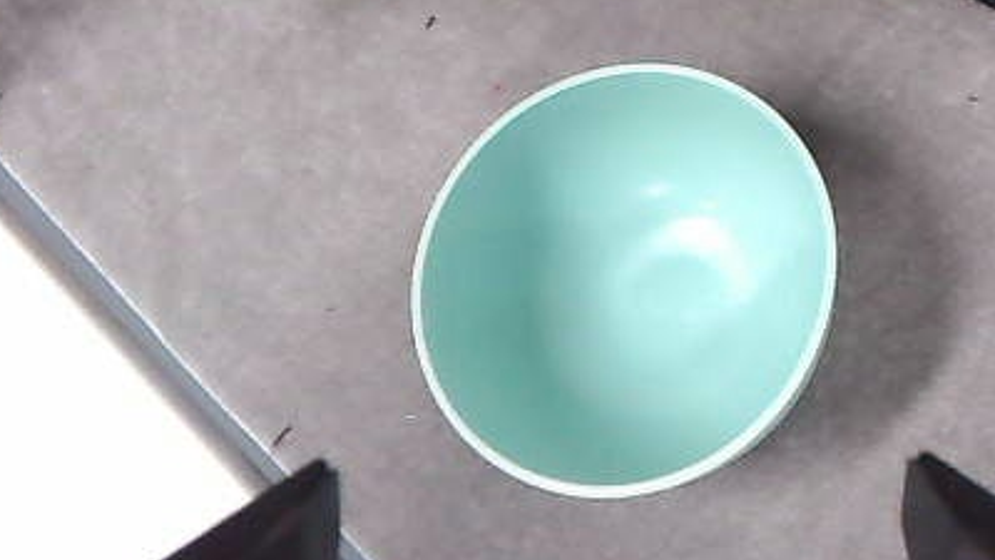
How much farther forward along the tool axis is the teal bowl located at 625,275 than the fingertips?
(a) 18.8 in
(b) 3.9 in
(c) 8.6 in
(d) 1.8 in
(c)
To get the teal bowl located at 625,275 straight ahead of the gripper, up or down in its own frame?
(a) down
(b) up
(a)
